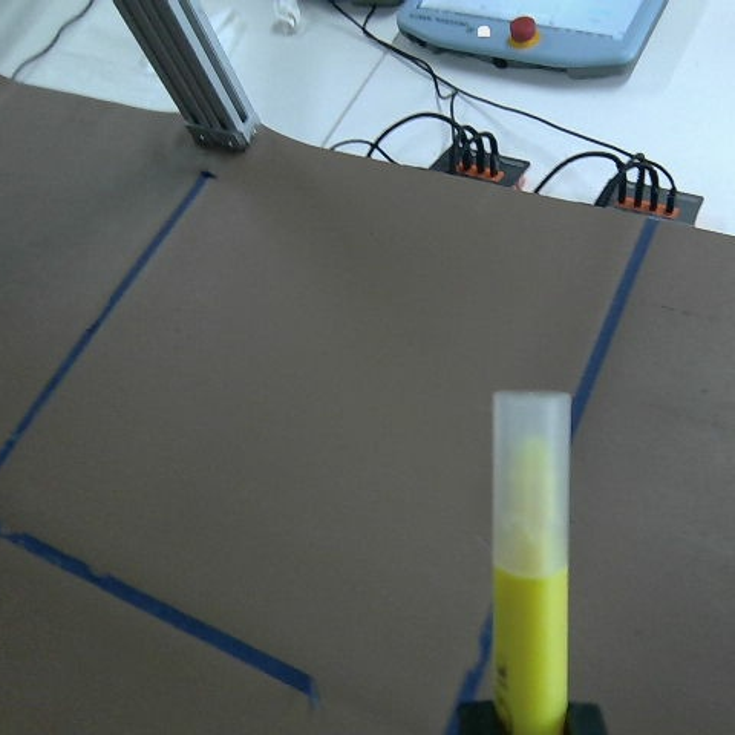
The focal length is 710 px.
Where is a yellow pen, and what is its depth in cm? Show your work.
Location: (532, 421)
Endpoints: (493, 563), (567, 563)
Size in pixels = 567 - 493 = 74 px
Real size: about 1.3 cm
Distance from the camera = focal length * real size / size in pixels = 710 * 1.3 / 74 = 12.5 cm
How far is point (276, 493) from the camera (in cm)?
52.3
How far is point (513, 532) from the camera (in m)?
0.121
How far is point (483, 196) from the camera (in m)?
0.655
